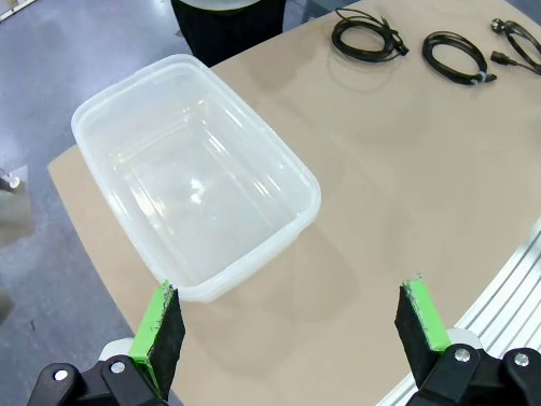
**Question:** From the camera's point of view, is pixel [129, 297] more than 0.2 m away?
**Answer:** yes

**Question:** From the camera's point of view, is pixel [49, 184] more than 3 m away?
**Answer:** no

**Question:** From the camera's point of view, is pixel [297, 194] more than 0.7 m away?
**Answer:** no

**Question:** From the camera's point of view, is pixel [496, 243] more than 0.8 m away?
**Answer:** no

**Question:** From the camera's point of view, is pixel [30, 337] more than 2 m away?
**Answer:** no

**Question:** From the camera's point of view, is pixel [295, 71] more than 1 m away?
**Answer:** no

